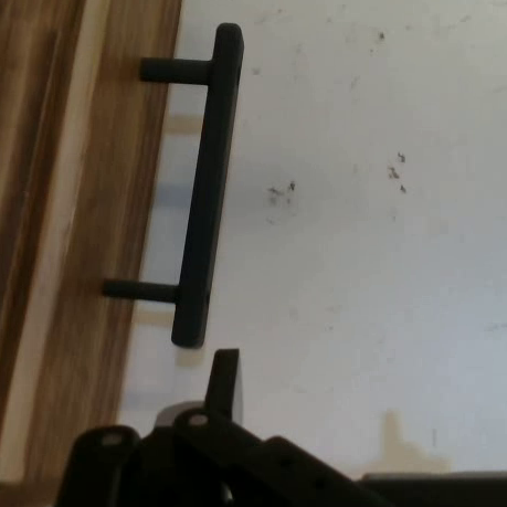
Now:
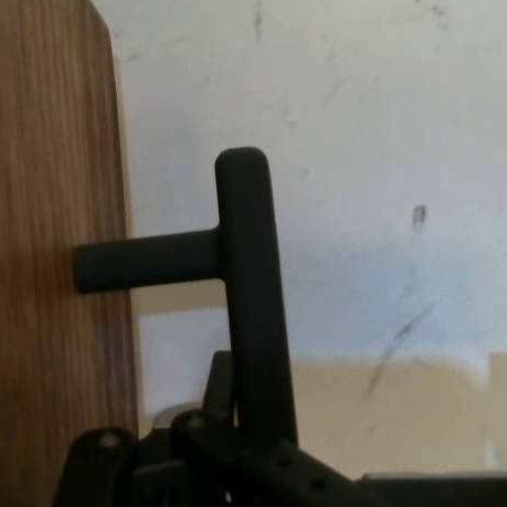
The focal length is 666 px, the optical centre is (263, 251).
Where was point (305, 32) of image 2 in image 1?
out of view
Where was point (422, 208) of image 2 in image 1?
out of view
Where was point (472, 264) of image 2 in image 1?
out of view
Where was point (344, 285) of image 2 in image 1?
out of view
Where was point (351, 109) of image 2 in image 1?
out of view
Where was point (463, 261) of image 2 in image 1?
out of view
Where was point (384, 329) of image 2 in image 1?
out of view
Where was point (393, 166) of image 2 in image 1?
out of view
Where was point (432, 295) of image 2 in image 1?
out of view
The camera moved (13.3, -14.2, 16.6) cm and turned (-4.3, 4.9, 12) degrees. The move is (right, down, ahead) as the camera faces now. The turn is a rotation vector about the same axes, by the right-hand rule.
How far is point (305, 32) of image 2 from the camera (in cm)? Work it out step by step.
Same point in image 1: out of view, so can't triangulate
Depth by eye: about 25.6 cm
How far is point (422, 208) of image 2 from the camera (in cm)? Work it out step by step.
Same point in image 1: out of view, so can't triangulate
Depth by eye: about 24.2 cm
